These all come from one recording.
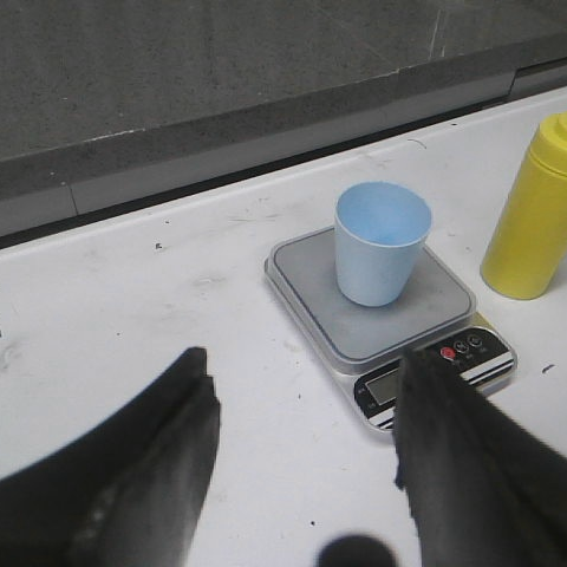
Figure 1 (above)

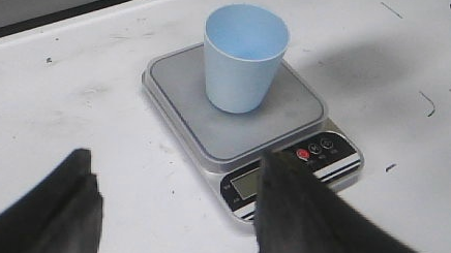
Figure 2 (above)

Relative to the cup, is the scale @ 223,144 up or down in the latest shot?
down
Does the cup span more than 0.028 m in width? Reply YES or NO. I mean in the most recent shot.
YES
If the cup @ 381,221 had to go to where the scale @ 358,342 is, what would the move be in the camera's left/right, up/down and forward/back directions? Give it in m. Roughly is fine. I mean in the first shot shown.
left by 0.02 m, down by 0.10 m and back by 0.03 m
